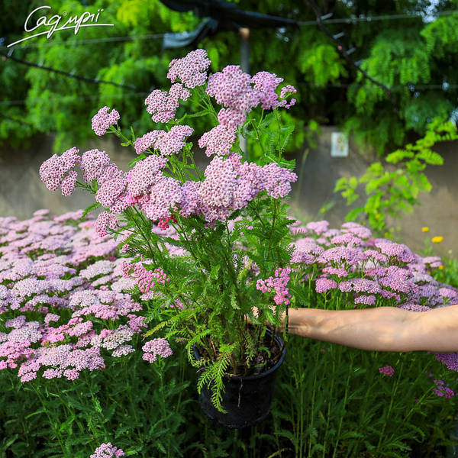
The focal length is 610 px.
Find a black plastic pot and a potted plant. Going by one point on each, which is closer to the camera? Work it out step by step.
Black plastic pot: pixel (243, 395), depth ≈ 124.0 cm
Potted plant: pixel (204, 226), depth ≈ 107.6 cm
Depths: 107.6 < 124.0
Closer: potted plant
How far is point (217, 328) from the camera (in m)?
1.180
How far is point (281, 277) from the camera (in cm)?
109.2
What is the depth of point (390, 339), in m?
1.278
